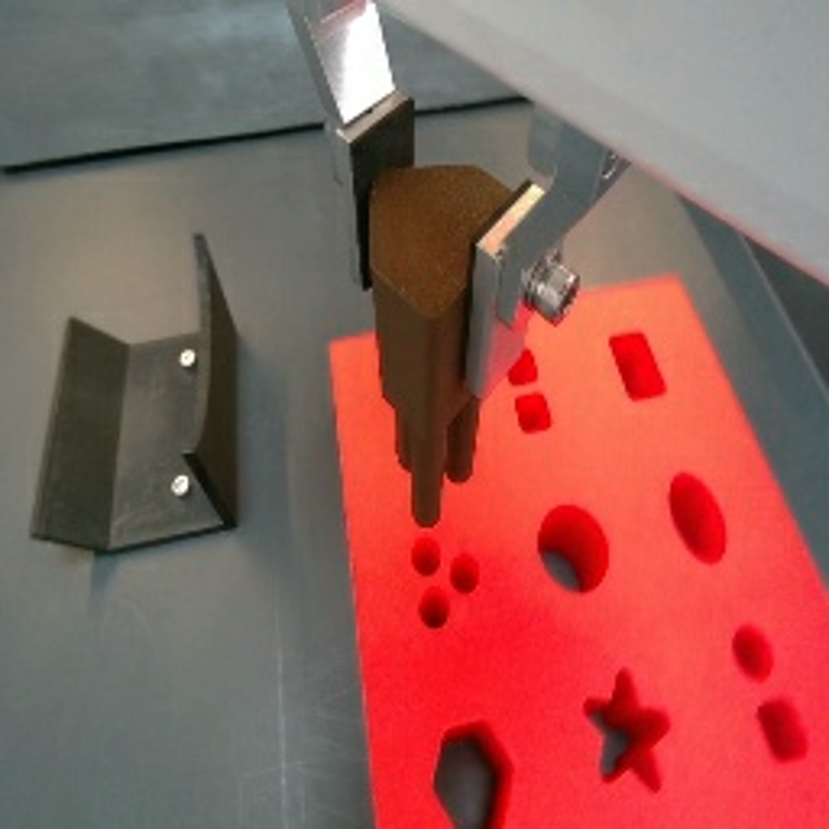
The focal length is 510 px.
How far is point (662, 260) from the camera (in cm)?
39.8
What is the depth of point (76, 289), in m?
0.392
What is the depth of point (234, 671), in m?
0.279
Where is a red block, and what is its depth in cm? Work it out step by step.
Pixel: (626, 555)
Edge pixels: (353, 589), (804, 546)
Apparent span = sqrt((804 - 353)^2 + (589 - 546)^2) = 453 px
Physical span: about 22.9 cm
Distance = focal length * physical span / apparent span = 510 * 22.9 / 453 = 25.8 cm
